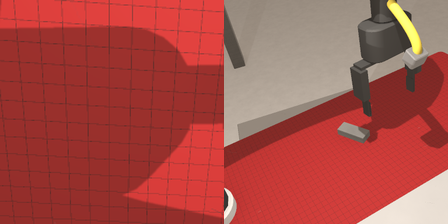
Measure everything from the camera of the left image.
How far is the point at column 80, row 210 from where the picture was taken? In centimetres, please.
approximately 26.0 cm

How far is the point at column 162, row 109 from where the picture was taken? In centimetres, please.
approximately 22.2 cm

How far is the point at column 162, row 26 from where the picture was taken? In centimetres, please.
approximately 20.0 cm

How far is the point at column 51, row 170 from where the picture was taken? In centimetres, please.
approximately 24.9 cm

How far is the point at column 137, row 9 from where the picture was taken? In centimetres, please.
approximately 19.8 cm

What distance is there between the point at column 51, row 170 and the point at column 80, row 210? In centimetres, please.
approximately 2.9 cm

